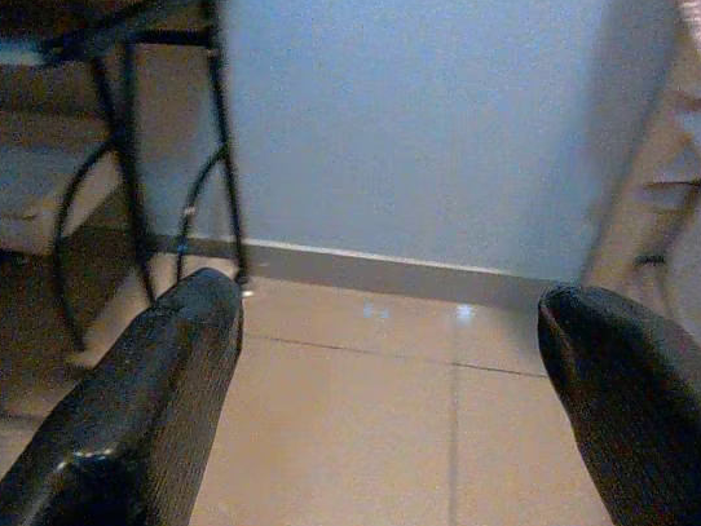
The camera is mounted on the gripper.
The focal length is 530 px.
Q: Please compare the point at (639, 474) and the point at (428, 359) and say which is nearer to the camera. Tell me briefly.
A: The point at (639, 474) is closer.
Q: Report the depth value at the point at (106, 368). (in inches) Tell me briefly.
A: Around 2.6 inches.
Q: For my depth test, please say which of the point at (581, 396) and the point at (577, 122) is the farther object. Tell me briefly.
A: The point at (577, 122) sits farther back.
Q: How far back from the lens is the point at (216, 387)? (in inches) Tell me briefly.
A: I'd say 3.4 inches.
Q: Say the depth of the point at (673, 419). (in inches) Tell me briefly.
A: Its depth is about 2.5 inches.
